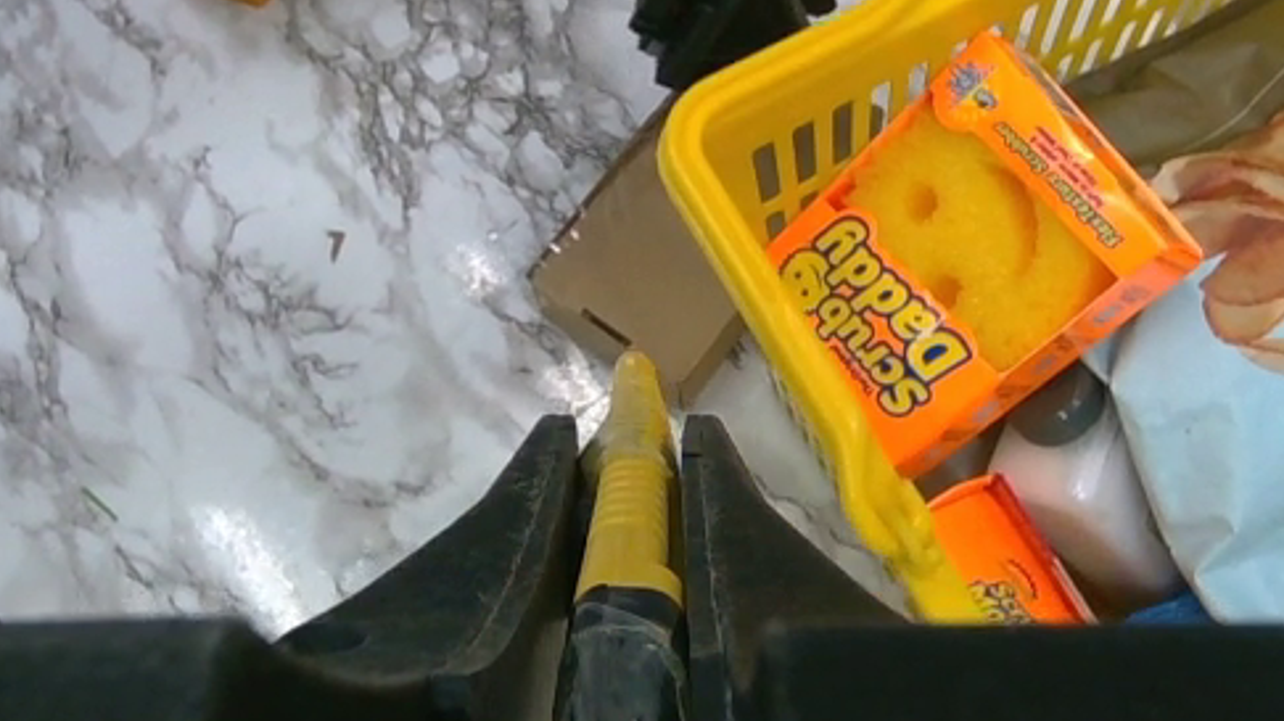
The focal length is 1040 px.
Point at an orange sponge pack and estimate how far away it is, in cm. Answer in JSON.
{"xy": [992, 241], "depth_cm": 35.9}
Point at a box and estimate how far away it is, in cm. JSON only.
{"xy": [622, 281], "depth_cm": 51.1}
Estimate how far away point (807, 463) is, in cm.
52.8
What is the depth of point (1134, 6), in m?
0.409
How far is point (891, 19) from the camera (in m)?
0.336
